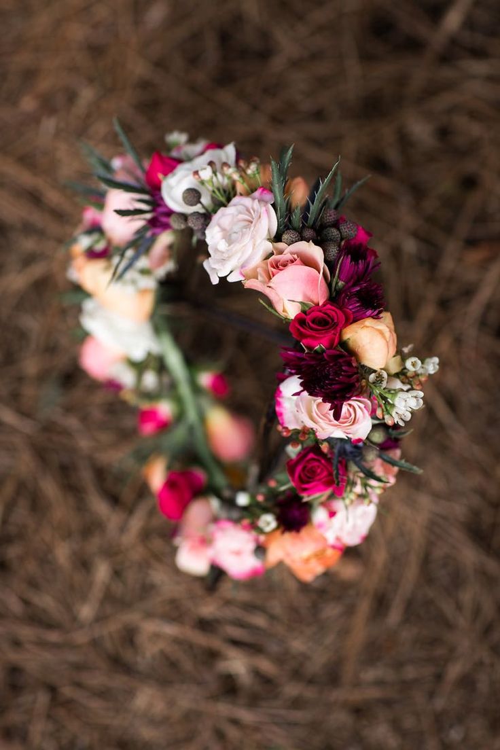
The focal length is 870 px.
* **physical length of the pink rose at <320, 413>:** 4.2 centimetres.
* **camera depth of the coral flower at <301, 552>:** 43.8 centimetres.
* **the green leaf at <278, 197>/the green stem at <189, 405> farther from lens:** The green stem.
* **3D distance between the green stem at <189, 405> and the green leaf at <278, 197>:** 20.7 centimetres.
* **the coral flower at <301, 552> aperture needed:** 3.8 centimetres.
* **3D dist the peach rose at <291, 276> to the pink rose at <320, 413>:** 5.9 centimetres.
